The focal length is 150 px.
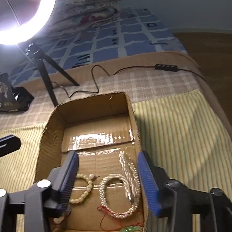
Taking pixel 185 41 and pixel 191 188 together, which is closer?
pixel 191 188

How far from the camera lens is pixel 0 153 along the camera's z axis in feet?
0.46

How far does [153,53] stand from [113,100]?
1.029 feet

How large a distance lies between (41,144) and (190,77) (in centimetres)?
40.5

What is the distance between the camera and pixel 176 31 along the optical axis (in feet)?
4.54

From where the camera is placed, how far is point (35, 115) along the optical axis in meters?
0.42

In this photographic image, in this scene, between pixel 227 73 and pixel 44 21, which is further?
pixel 227 73

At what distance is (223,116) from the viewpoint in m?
0.30

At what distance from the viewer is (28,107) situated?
466mm

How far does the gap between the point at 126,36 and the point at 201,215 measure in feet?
2.67

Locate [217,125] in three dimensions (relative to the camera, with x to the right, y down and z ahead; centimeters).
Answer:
(20.9, 2.0, 26.6)

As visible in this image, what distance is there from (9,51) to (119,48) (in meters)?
0.77

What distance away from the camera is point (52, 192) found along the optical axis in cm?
6.6

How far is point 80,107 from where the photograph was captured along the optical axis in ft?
1.09

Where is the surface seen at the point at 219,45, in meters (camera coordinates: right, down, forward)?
(0.995, -0.659, 1.116)

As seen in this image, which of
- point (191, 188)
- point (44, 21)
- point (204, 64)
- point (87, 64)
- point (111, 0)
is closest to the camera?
point (191, 188)

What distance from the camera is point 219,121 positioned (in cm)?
27.0

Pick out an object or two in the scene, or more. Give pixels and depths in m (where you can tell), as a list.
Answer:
- cardboard box (131,113): 0.276 m
- pearl rope necklace (126,188)
